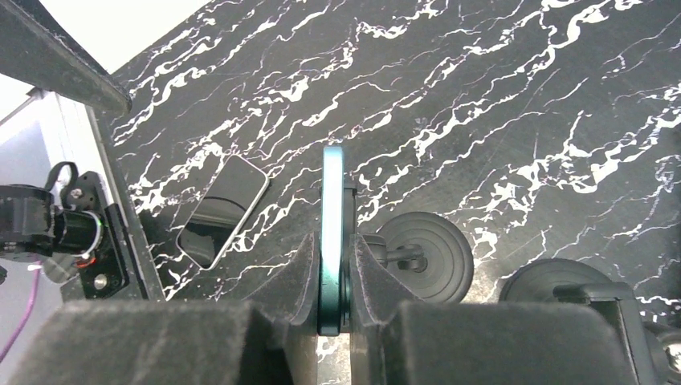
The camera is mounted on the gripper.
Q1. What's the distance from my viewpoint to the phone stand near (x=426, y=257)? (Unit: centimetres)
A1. 38.0 cm, roughly.

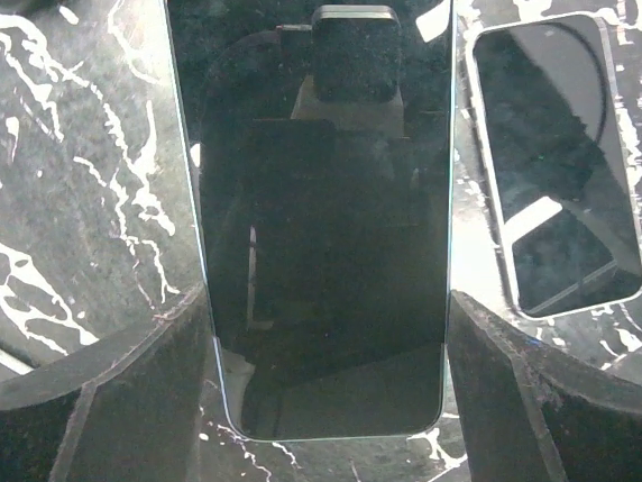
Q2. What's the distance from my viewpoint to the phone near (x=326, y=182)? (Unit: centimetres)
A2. 13.5 cm, roughly.

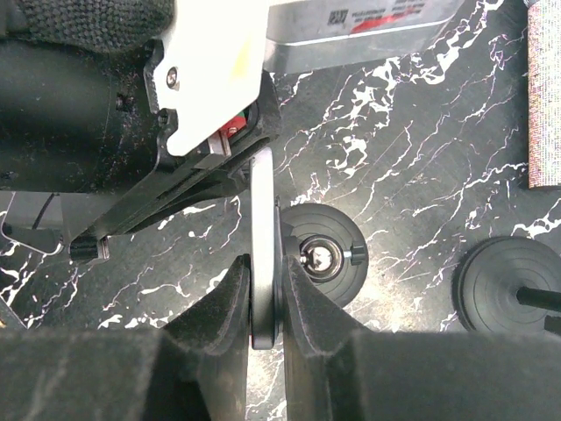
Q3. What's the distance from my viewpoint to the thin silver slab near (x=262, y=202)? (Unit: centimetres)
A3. 12.7 cm, roughly.

